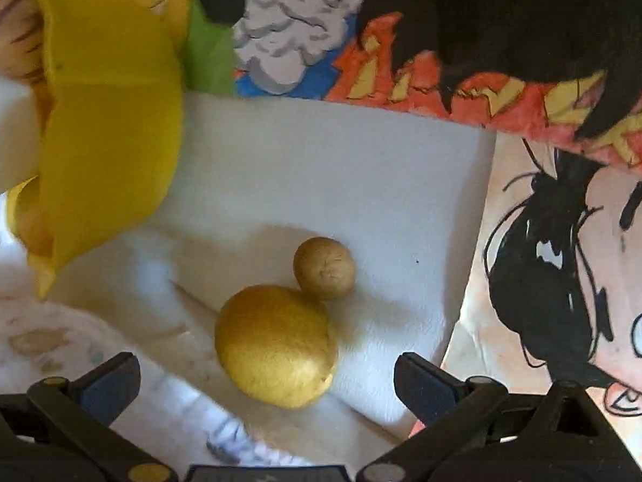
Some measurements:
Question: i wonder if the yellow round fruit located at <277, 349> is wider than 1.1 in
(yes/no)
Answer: yes

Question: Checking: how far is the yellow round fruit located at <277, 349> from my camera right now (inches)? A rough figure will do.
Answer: Looks like 7 in.

